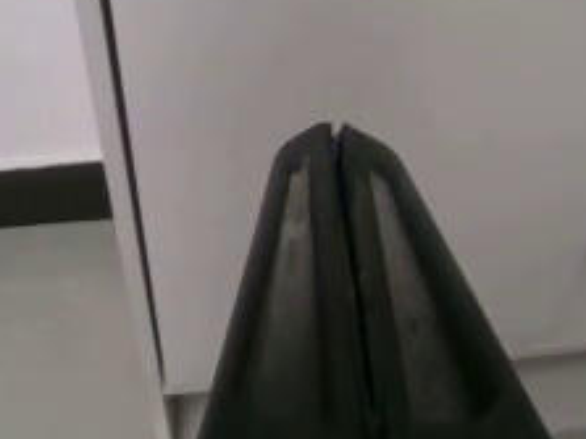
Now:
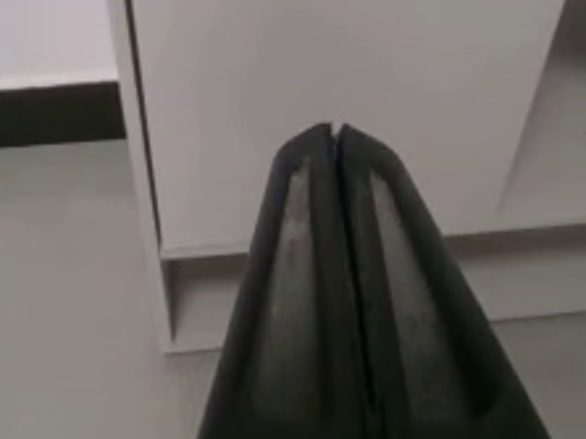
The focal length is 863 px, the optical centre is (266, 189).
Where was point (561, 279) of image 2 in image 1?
out of view
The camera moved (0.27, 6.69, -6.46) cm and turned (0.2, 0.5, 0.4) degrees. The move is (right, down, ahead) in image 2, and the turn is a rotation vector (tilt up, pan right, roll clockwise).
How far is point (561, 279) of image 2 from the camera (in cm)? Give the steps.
Same point in image 1: out of view, so can't triangulate
Depth by eye: about 62.9 cm
